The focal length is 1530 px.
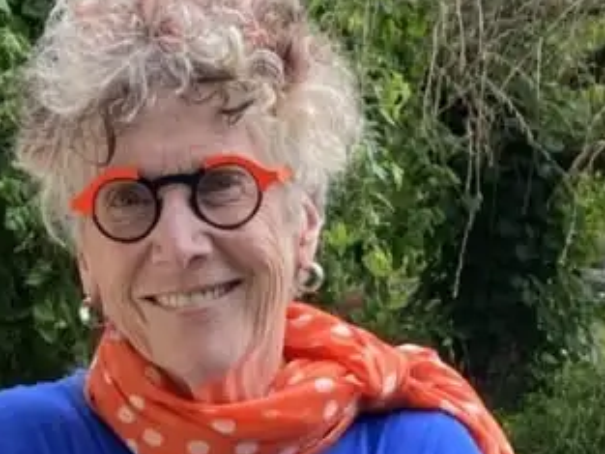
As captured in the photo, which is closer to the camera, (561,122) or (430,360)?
(430,360)

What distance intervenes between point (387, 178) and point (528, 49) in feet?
2.74

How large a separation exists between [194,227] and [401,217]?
307 centimetres

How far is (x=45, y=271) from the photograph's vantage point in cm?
341

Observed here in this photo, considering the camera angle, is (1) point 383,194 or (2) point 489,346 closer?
(1) point 383,194

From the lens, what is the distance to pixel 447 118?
4798mm

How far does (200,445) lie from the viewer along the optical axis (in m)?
1.28

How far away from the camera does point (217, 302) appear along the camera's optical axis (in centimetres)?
131

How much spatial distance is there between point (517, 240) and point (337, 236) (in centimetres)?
254

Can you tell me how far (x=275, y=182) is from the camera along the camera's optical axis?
51.8 inches

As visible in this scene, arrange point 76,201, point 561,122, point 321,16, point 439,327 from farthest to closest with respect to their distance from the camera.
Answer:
point 439,327 > point 561,122 > point 321,16 > point 76,201

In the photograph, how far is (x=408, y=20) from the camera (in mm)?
4105

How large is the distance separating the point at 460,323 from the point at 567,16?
2.19m

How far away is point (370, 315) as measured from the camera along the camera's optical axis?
4469 mm

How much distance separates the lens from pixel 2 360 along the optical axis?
364cm

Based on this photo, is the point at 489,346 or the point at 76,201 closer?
the point at 76,201

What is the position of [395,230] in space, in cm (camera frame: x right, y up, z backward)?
(26, -1, -431)

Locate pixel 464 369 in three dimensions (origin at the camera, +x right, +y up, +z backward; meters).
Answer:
(0.65, -0.58, -6.20)

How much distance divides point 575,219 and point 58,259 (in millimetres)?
1999

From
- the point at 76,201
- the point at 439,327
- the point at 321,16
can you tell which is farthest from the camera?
the point at 439,327

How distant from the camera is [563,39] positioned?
169 inches

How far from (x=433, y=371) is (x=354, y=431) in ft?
0.40

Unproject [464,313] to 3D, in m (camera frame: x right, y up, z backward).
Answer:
(0.65, -0.35, -6.20)
